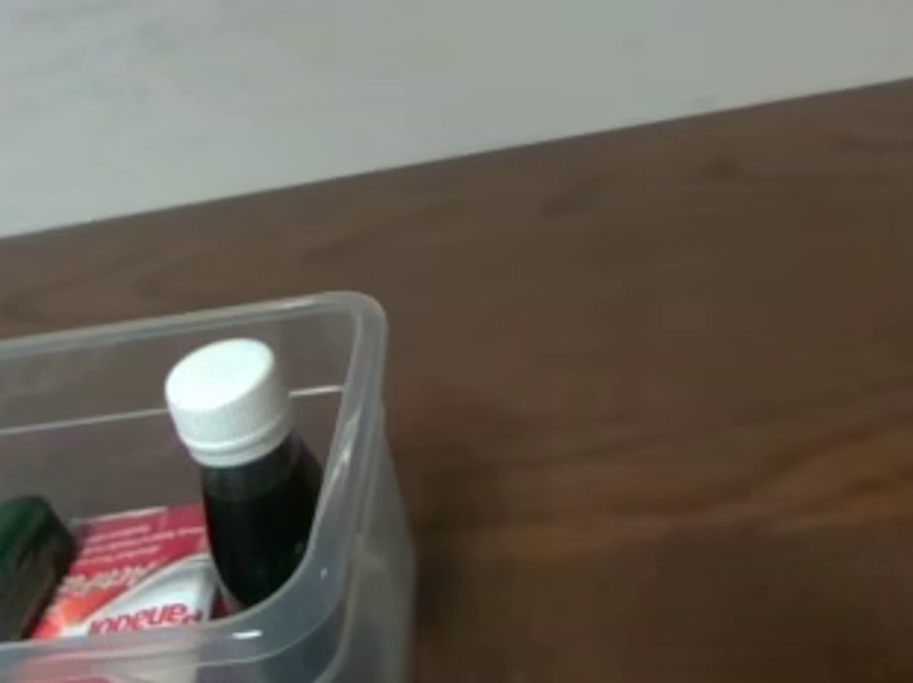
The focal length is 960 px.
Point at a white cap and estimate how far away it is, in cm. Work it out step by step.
Position in the image: (228, 401)
Edge pixels: (209, 345), (247, 459)
Apparent size = √((247 − 209)² + (459 − 345)²) = 120 px
Real size ≈ 3.2 cm
Depth = focal length × real size ÷ apparent size = 960 × 3.2 ÷ 120 = 25.6 cm
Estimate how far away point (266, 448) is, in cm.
24.3
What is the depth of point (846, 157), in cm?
51.3
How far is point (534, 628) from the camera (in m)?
0.297
